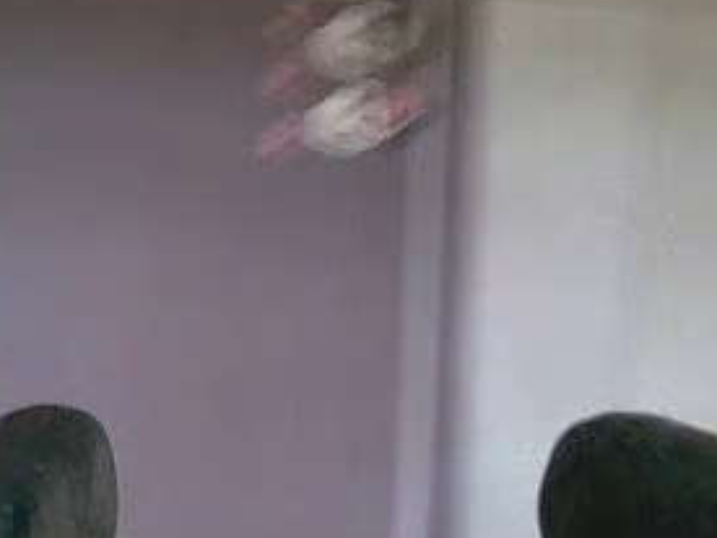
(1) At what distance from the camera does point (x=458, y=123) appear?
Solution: 66.5 centimeters
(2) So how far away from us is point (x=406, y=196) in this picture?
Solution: 65.9 centimeters
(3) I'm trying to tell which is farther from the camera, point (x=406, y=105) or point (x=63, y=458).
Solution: Point (x=406, y=105)
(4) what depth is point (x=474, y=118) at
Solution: 66.6 centimeters
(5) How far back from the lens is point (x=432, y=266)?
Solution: 65.5 centimeters
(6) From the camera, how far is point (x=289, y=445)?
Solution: 64.0 centimeters
